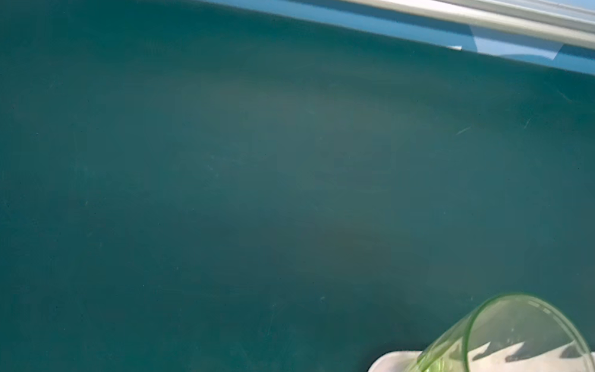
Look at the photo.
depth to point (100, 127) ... 40.2 cm
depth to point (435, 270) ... 37.5 cm
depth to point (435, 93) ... 49.9 cm
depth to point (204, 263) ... 34.7 cm
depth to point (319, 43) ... 50.7 cm
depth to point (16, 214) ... 34.8 cm
